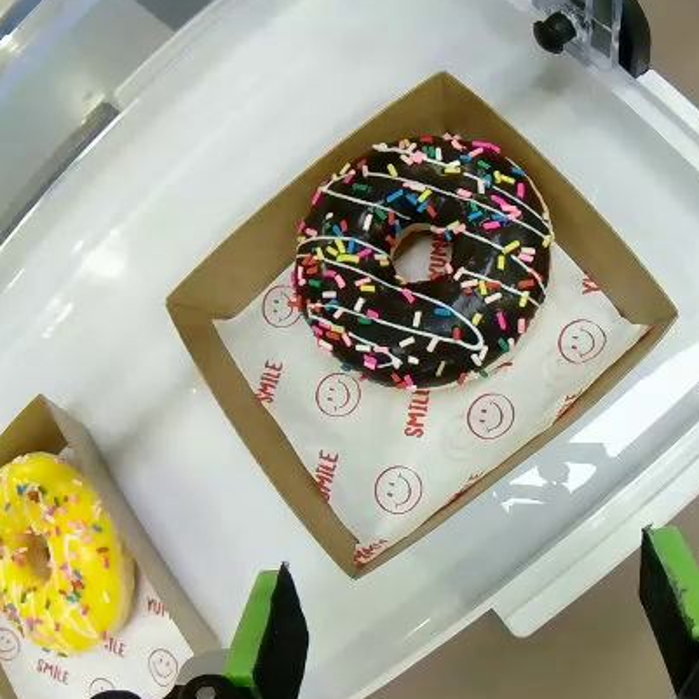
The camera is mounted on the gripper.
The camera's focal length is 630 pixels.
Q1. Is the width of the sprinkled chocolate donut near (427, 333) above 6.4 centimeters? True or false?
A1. true

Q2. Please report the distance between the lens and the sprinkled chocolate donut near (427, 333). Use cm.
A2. 20.4

